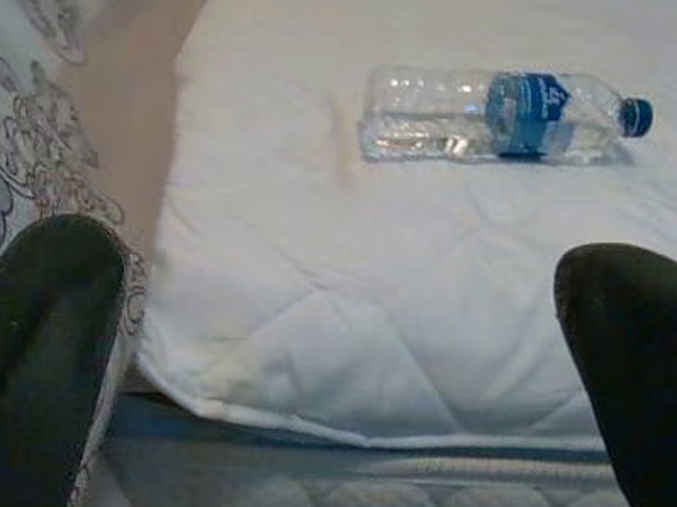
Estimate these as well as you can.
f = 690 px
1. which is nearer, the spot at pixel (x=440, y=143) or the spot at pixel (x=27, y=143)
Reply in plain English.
Looks like the spot at pixel (x=27, y=143).
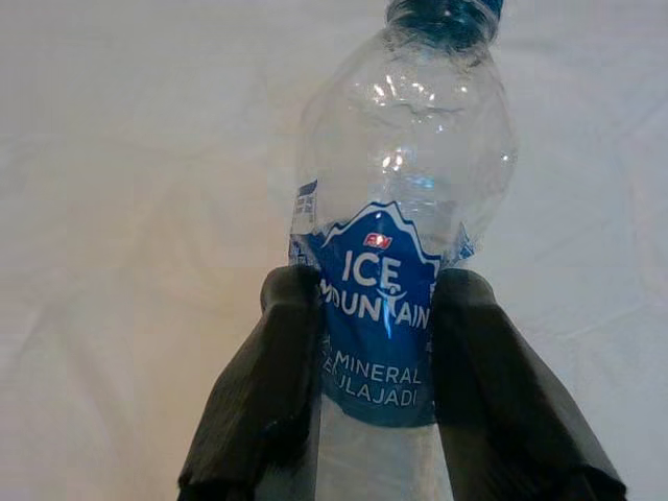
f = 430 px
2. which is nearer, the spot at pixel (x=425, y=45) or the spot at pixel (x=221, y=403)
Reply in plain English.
Looks like the spot at pixel (x=221, y=403).
